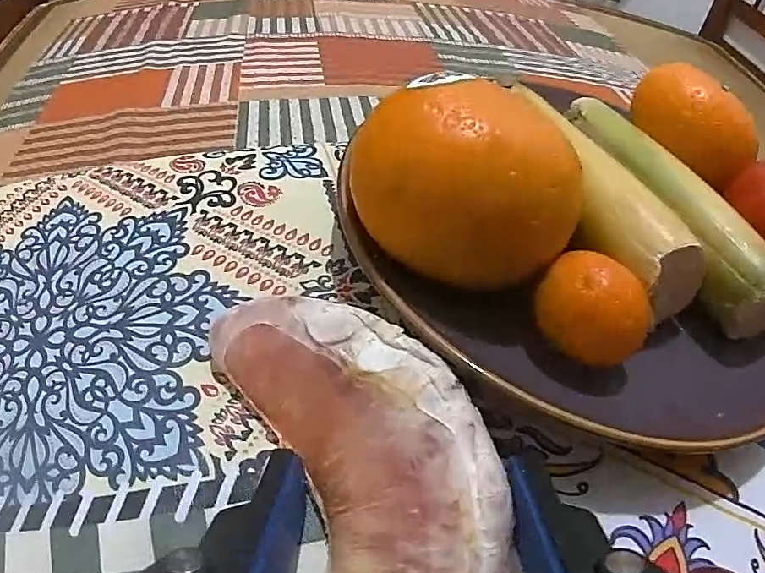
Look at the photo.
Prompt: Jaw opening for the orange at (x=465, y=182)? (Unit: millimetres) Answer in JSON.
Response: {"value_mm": 62}

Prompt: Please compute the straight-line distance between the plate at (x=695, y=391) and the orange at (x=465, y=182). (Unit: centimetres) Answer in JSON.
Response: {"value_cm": 9.8}

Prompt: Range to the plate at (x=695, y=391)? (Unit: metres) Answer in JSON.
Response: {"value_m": 0.145}

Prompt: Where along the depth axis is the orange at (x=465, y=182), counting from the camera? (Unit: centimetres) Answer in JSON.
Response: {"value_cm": 11.9}

